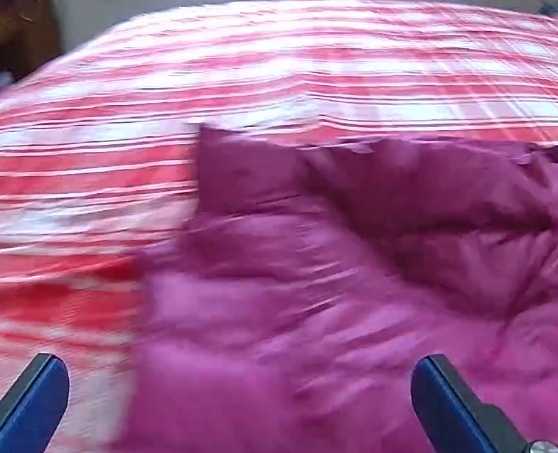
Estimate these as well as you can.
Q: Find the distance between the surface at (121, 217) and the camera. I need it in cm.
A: 31.2 cm
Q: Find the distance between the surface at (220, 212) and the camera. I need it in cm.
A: 24.2 cm
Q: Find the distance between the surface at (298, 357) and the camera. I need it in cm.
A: 16.7 cm
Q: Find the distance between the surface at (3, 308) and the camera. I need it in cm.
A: 22.9 cm
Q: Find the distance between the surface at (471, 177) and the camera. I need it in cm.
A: 21.7 cm
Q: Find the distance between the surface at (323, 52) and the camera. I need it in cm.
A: 65.4 cm
